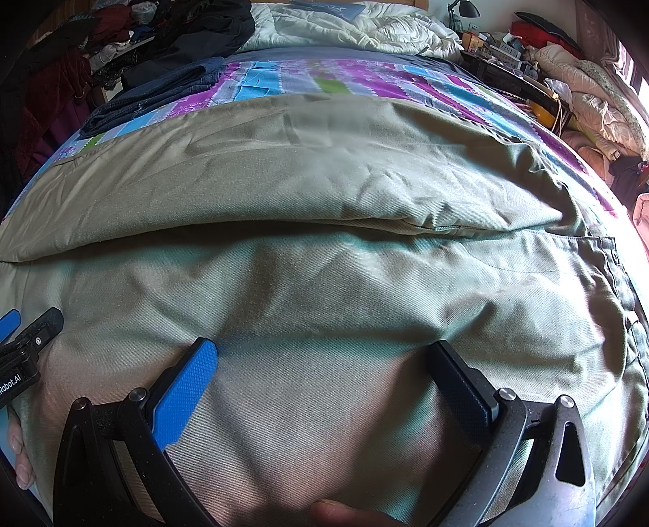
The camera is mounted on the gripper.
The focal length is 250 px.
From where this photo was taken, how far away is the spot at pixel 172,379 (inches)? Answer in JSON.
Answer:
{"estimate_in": 2.8}
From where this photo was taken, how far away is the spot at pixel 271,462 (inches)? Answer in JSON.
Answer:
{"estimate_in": 3.0}
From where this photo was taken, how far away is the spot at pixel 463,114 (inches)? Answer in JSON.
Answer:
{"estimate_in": 10.9}
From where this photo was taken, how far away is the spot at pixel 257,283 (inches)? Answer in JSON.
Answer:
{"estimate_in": 4.6}
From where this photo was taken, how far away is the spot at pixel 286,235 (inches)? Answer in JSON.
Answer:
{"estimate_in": 5.1}
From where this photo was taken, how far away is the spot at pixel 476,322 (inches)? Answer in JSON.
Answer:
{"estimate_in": 4.2}
